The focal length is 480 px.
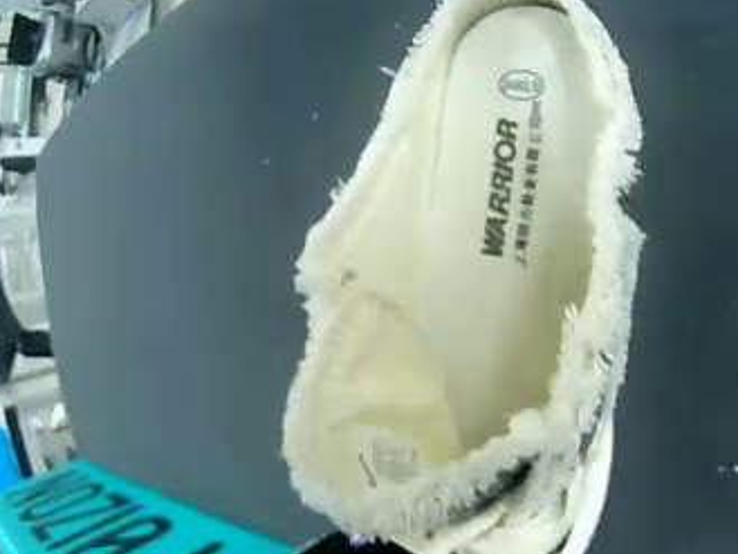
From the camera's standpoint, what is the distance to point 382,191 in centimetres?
13.5

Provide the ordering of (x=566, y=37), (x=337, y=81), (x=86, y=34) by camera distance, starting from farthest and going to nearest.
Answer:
(x=86, y=34)
(x=337, y=81)
(x=566, y=37)

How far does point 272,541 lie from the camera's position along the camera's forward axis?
287 mm

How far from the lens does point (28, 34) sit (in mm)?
1565

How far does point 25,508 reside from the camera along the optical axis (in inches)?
13.37

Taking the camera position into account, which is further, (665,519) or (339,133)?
(339,133)

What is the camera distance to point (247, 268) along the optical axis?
27.9cm

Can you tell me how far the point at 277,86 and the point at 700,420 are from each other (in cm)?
26.7

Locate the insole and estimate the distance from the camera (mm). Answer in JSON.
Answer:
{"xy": [508, 196], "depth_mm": 161}

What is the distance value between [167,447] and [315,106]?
0.29 m

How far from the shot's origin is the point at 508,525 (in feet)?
0.37

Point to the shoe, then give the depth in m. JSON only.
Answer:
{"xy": [490, 268], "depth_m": 0.160}

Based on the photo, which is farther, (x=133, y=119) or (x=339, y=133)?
(x=133, y=119)

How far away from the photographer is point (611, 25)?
158mm

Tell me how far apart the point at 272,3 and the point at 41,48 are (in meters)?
2.15

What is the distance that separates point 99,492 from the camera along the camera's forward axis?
38.0 cm

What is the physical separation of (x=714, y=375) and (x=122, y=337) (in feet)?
1.40

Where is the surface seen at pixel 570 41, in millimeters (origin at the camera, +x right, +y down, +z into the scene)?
(65, -80, 132)

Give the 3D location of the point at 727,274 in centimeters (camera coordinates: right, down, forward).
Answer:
(13.4, -0.8, 14.1)
